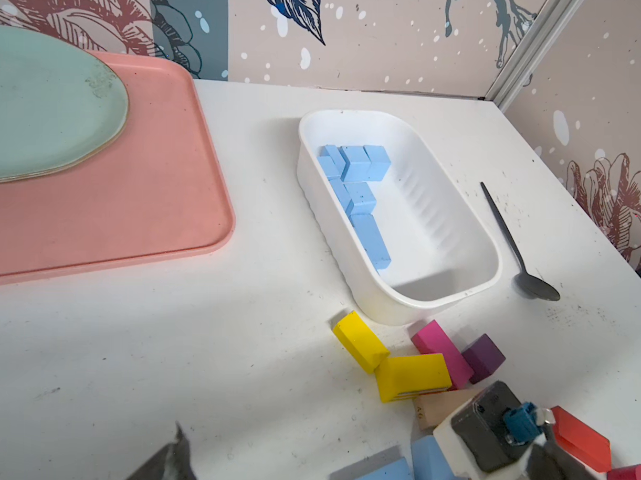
[request] Reading the objects left to right like words in a sentence, does the purple block near (484,358) come after or before the blue cube near (361,198)?
[reply] After
[request] If the gripper swept sideways toward the purple block near (484,358), which of its sides, right or left, would the gripper reach last, as seen from the camera?
[reply] Right
[request] If someone viewed this photo upside down, would the purple block near (484,358) look lower than the blue cube near (361,198) to them?
[reply] No
